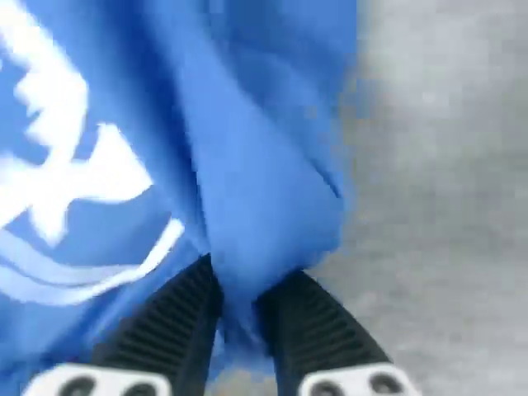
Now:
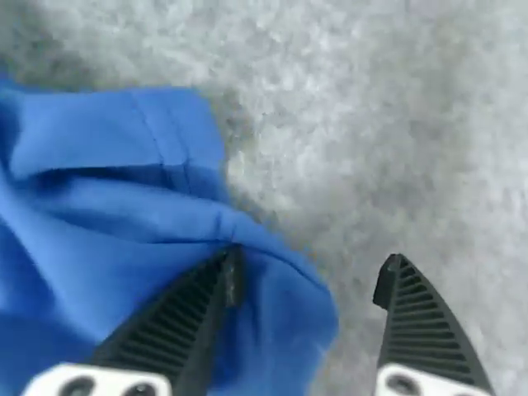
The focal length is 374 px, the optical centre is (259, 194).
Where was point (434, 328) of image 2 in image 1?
on the gripper
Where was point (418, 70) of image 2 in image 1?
out of view
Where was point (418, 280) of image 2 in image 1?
on the gripper
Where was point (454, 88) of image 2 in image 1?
out of view
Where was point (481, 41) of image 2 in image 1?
out of view
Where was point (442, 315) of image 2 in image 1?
on the gripper
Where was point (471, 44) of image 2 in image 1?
out of view
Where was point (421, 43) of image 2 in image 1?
out of view
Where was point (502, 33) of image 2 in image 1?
out of view
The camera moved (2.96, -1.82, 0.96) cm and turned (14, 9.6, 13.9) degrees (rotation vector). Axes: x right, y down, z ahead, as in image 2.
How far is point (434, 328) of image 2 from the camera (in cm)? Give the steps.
Match in image 1: it moves with the camera, so can't triangulate
Depth ~ 8.9 cm
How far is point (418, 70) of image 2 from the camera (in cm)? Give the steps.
Match in image 1: out of view, so can't triangulate
Depth ~ 13.5 cm
